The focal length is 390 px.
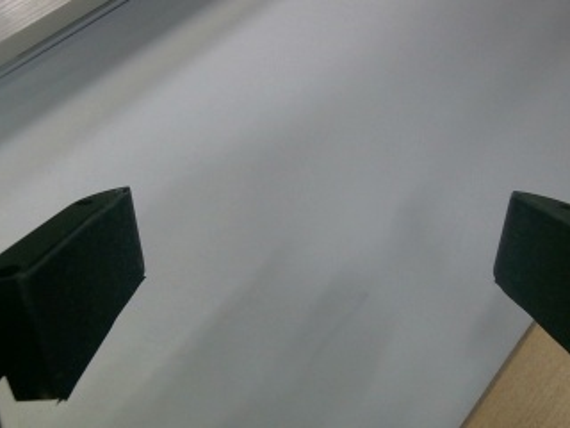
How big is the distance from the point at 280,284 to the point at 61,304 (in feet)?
0.261

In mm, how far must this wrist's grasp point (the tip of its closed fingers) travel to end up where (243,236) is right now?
46

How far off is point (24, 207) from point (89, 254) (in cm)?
11.1

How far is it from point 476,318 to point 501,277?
4.0 cm

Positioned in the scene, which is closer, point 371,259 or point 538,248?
point 538,248

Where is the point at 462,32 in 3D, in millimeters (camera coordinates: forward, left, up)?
(187, -87, 89)

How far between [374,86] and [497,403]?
0.436 feet

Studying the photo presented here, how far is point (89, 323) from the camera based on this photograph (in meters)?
0.075

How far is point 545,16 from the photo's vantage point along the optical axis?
18.8 cm

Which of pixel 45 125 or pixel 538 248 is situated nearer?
pixel 538 248

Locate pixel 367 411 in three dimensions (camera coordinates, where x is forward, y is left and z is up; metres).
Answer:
(0.116, -0.025, -0.060)

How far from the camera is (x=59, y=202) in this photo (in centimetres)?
16.1

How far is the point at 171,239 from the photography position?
14.9 centimetres

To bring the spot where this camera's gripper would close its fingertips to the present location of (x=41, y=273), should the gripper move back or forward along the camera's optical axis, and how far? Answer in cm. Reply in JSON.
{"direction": "back", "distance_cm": 4.8}

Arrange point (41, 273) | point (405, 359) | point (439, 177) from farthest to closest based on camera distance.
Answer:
1. point (439, 177)
2. point (405, 359)
3. point (41, 273)

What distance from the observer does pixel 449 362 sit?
121 millimetres

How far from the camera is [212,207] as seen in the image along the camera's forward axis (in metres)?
0.154

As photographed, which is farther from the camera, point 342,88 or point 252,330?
point 342,88

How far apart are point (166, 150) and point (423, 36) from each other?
13.5 centimetres

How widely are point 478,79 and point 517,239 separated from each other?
4.50 inches

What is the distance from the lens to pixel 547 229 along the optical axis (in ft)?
0.257

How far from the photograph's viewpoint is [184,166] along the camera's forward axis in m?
0.164

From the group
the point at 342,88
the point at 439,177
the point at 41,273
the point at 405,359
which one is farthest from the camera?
the point at 342,88

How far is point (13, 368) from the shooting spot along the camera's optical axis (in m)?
0.064

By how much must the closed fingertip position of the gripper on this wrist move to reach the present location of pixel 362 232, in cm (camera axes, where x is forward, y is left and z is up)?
(3.2, -1.7, -0.5)

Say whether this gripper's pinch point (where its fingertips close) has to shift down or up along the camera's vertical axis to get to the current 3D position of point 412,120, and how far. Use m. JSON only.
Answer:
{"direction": "up", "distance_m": 0.042}

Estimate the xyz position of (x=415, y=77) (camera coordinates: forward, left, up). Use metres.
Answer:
(0.176, -0.060, 0.063)
